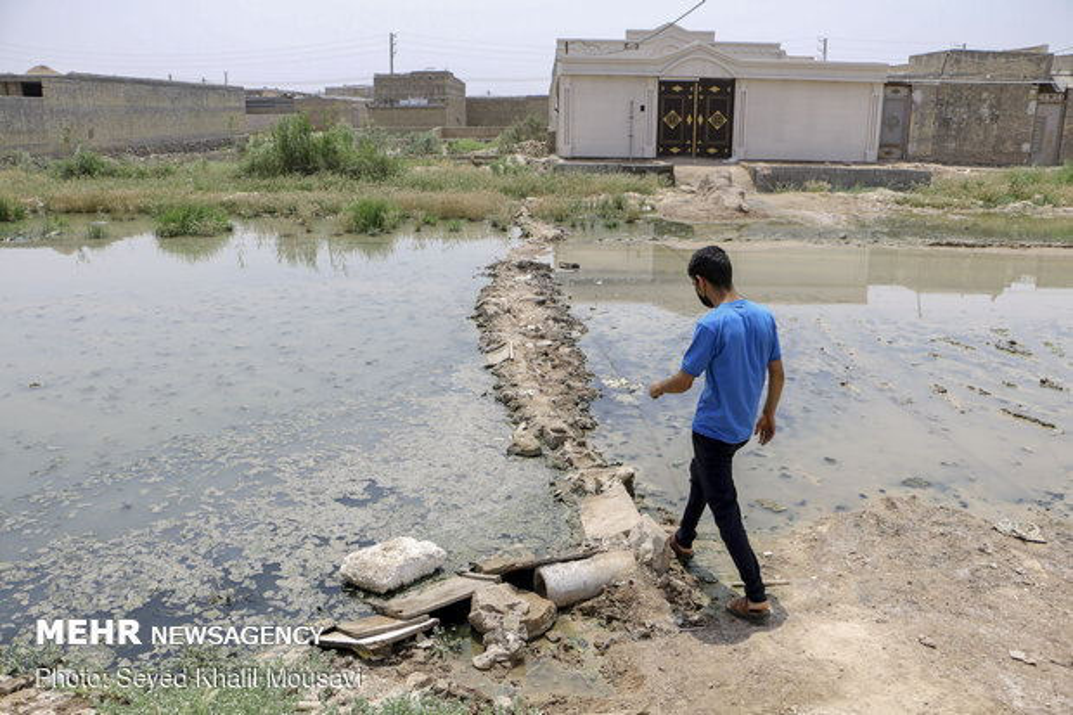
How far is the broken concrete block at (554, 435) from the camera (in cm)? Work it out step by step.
Endpoints: (540, 434), (571, 434)
True size: about 20.5 cm
Apparent size = 571 - 540 = 31 px
Focal length: about 880 px
Distance from the camera = focal length * true size / apparent size = 880 * 20.5 / 31 = 581.9 cm
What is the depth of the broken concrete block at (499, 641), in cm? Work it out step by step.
Endpoints: (494, 615), (493, 666)
True size: about 20.7 cm
Apparent size = sqrt((494 - 493)^2 + (666 - 615)^2) = 51 px
Distance from the camera = focal length * true size / apparent size = 880 * 20.7 / 51 = 357.2 cm
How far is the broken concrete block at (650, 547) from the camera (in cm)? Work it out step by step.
Endpoints: (649, 515), (649, 568)
True size: about 25.4 cm
Apparent size = 568 - 515 = 53 px
Distance from the camera = focal length * true size / apparent size = 880 * 25.4 / 53 = 421.7 cm
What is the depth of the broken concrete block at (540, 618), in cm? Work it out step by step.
Endpoints: (530, 591), (530, 640)
True size: about 21.0 cm
Apparent size = 640 - 591 = 49 px
Distance from the camera = focal length * true size / apparent size = 880 * 21.0 / 49 = 377.1 cm
